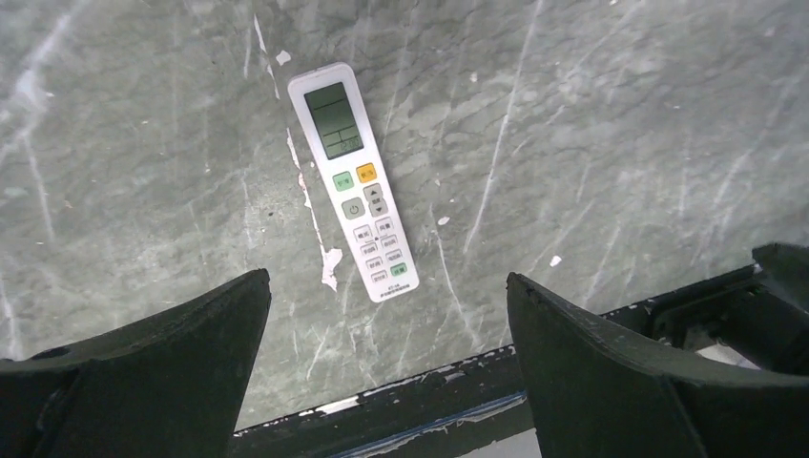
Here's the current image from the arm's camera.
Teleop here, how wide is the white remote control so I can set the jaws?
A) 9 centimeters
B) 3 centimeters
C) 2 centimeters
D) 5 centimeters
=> B
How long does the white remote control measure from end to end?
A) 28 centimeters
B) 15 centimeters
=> B
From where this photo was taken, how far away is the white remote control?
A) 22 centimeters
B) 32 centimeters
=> A
